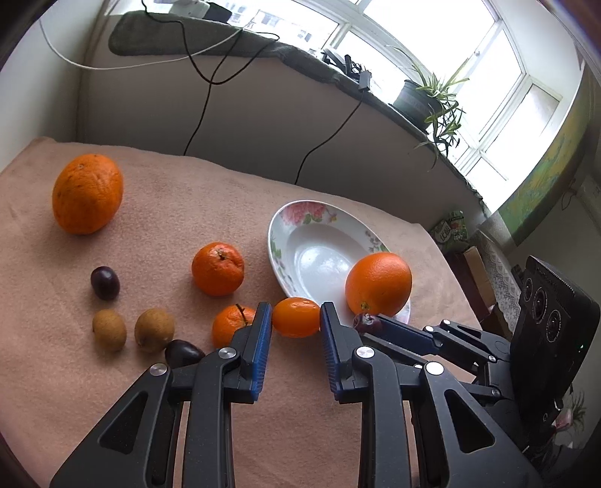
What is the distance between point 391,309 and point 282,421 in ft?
0.435

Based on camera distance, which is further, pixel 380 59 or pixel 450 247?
pixel 380 59

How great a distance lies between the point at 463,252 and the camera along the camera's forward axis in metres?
0.778

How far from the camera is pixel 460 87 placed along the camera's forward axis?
100.7 cm

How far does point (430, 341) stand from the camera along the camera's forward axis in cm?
13.9

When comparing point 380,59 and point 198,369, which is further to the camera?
point 380,59

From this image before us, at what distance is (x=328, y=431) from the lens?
0.132m

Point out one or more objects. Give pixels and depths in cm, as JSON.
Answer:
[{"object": "small orange fruit", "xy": [296, 317], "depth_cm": 11.9}]

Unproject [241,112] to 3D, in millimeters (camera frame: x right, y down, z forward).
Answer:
(-97, -245, 349)

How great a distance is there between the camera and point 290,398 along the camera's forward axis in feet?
0.464

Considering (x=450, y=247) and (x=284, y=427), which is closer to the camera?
(x=284, y=427)

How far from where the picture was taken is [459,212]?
776 millimetres

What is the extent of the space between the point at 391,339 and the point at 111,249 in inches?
9.19

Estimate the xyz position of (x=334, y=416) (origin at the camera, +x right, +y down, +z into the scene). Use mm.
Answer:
(30, 129, 142)

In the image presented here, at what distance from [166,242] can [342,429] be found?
211mm

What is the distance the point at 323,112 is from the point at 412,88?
0.321 metres

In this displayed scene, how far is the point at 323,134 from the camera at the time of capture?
1.405 feet

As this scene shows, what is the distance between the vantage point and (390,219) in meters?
0.449
